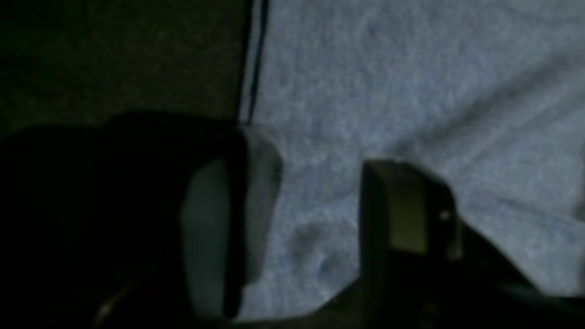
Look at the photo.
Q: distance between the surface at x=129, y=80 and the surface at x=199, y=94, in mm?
roughly 21 mm
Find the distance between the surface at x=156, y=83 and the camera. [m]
roughly 0.143 m
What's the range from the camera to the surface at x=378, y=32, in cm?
roughly 18.1 cm
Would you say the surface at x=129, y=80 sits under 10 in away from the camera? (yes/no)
yes
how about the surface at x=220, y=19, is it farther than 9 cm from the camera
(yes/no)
yes
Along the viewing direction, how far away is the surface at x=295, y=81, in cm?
roughly 16.6 cm
